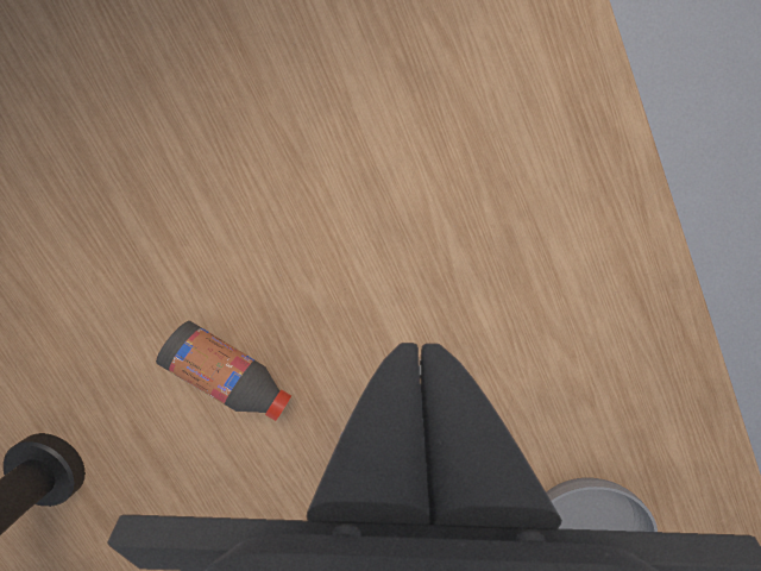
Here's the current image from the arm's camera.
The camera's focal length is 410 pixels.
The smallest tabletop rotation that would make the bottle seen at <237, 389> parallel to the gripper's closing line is 31 degrees.
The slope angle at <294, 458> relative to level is 0 degrees.
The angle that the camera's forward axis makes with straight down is 15 degrees.
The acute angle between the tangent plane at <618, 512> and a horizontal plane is 0 degrees.
